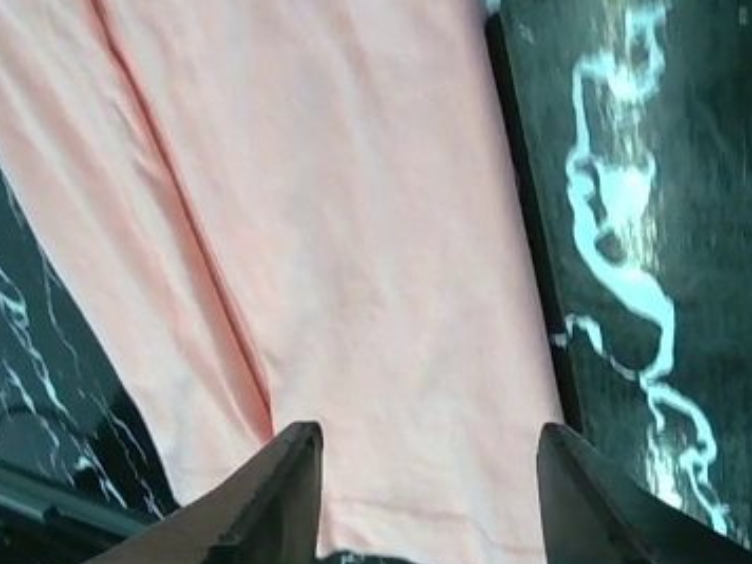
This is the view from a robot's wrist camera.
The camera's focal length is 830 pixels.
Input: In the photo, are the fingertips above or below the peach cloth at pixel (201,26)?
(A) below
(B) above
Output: A
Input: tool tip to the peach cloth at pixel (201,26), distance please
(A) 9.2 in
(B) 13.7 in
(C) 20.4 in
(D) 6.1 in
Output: D
